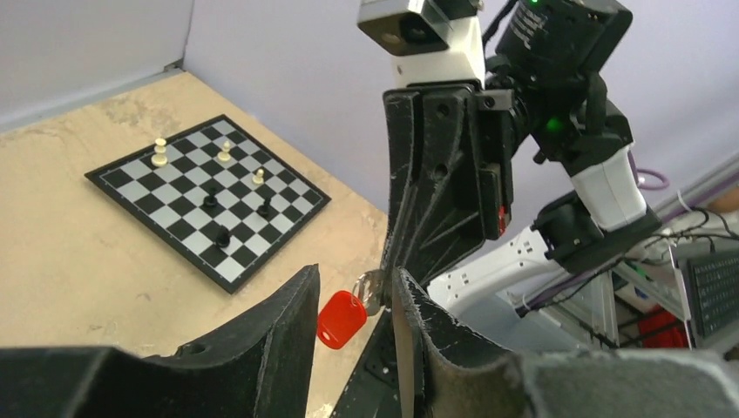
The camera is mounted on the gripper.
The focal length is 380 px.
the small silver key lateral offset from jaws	0.004 m right
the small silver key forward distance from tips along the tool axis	0.022 m
